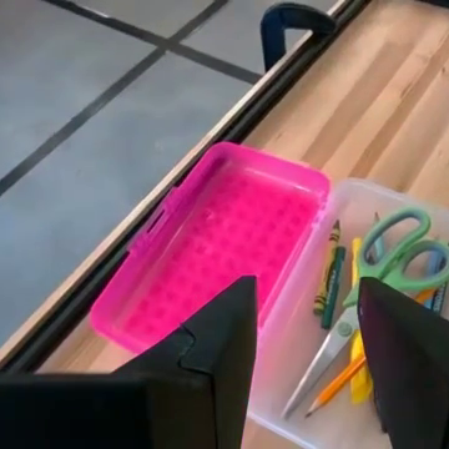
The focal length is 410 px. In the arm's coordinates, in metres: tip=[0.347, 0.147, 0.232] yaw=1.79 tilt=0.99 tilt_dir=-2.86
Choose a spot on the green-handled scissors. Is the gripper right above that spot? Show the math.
Green-handled scissors: at (389, 267)
Going straight down, the gripper lands at: (323, 439)
Error right in the image ≈ 0.062 m
Error up in the image ≈ 0.118 m
Image right, in the arm's axes = (cos(yaw), sin(yaw)) = (cos(1.79), sin(1.79)) = (-0.217, 0.976)
Image up, in the arm's axes = (-sin(yaw), cos(yaw)) = (-0.976, -0.217)
Move = error right · image right + error up · image up = 0.062 · (-0.217, 0.976) + 0.118 · (-0.976, -0.217) = (-0.129, 0.035) m
New position = tip + move = (0.347, 0.147) + (-0.129, 0.035) = (0.218, 0.182) m
Distance to move = √((-0.129)² + 0.035²) = 0.134 m
Lined up (within 0.02 m)? 0.134 ≥ 0.02, so no
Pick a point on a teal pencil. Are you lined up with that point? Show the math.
Teal pencil: at (339, 250)
Going straight down, the gripper lands at: (323, 439)
Error right in the image ≈ 0.026 m
Error up in the image ≈ 0.152 m
Image right, in the arm's axes = (cos(yaw), sin(yaw)) = (cos(1.79), sin(1.79)) = (-0.217, 0.976)
Image up, in the arm's axes = (-sin(yaw), cos(yaw)) = (-0.976, -0.217)
Move = error right · image right + error up · image up = 0.026 · (-0.217, 0.976) + 0.152 · (-0.976, -0.217) = (-0.154, -0.008) m
New position = tip + move = (0.347, 0.147) + (-0.154, -0.008) = (0.193, 0.139) m
Distance to move = √((-0.154)² + (-0.008)²) = 0.154 m
Lined up (within 0.02 m)? 0.154 ≥ 0.02, so no
